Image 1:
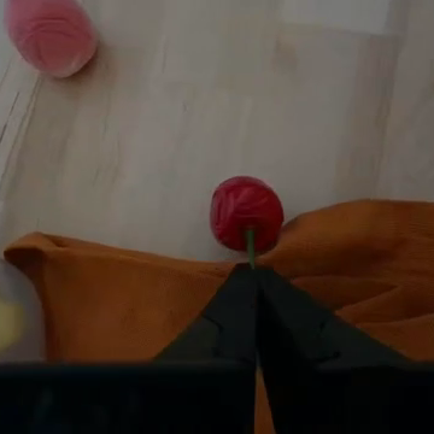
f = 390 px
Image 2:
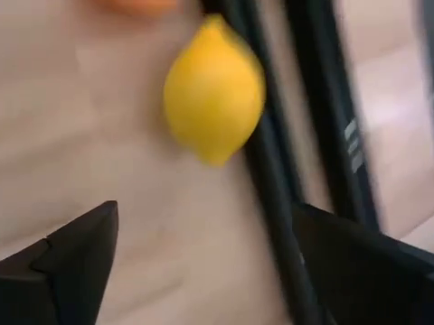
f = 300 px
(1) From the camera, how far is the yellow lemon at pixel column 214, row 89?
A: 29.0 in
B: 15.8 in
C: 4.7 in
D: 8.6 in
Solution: C
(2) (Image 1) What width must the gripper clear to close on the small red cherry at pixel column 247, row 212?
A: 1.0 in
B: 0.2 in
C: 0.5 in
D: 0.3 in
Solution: A
